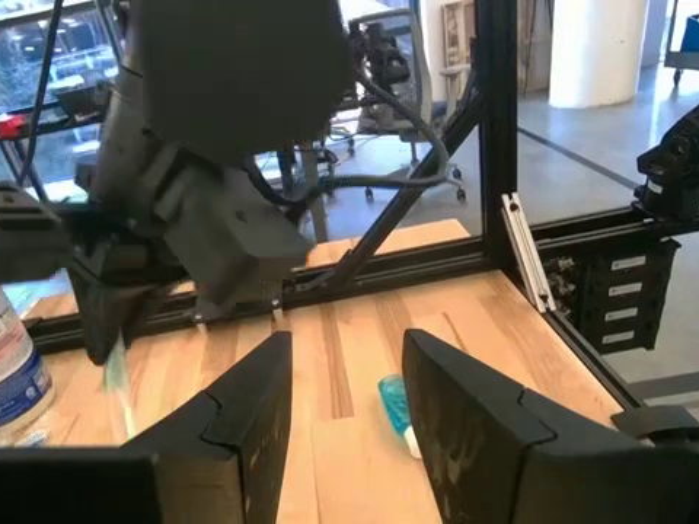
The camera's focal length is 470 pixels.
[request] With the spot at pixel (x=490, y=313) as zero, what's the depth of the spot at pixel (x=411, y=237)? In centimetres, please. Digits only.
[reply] 18.4
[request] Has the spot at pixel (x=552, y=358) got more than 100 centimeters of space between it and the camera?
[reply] no
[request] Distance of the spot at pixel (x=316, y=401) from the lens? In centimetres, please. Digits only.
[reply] 48.7
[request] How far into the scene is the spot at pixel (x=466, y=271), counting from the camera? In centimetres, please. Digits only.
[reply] 66.1
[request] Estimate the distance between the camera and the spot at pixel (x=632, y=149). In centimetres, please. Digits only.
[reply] 331.7
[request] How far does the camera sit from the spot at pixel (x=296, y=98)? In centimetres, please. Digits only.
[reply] 14.8
